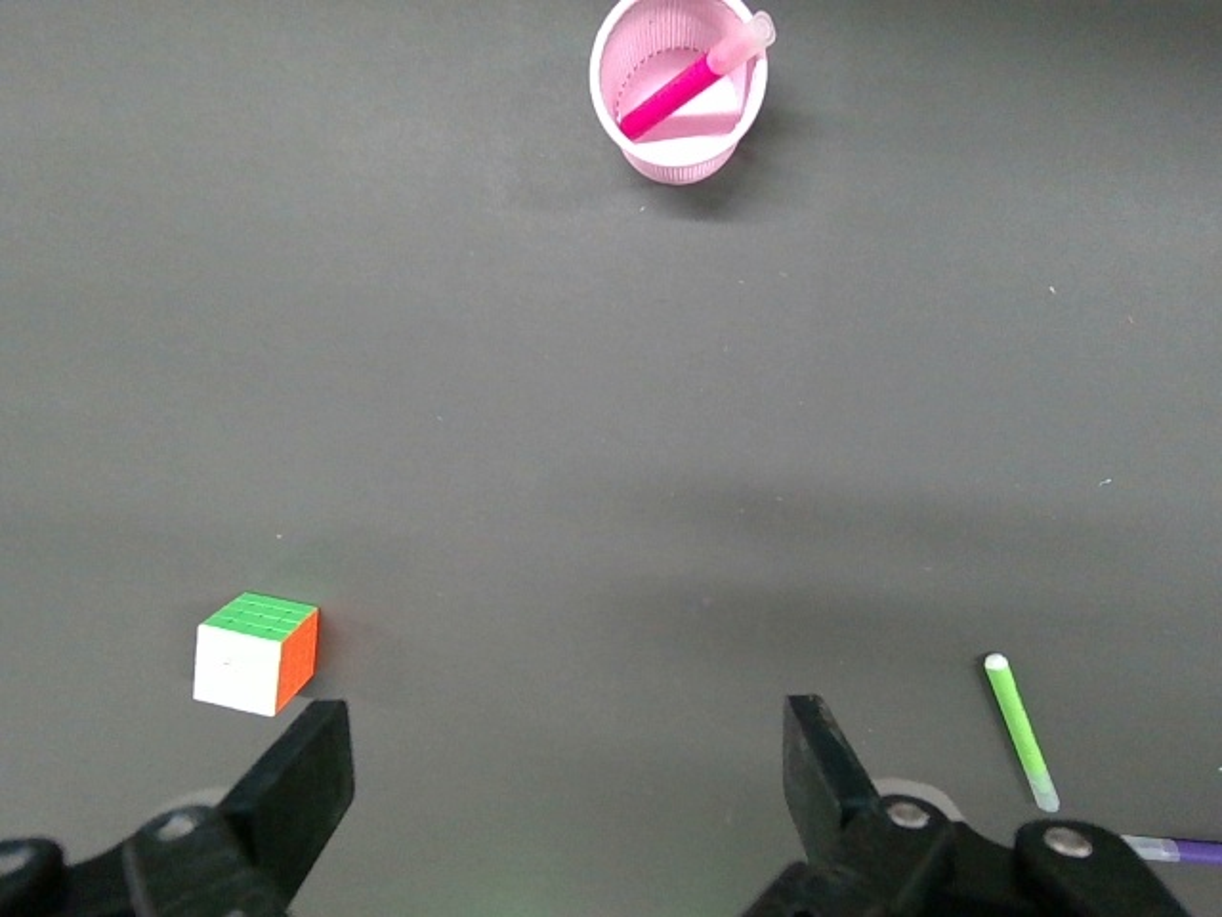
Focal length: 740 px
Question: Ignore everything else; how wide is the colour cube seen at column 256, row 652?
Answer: About 9 cm, judging by the image.

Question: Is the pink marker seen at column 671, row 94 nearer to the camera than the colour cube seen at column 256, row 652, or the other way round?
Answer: The pink marker is closest.

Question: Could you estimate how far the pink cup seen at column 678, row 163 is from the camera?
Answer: Approximately 39 cm.

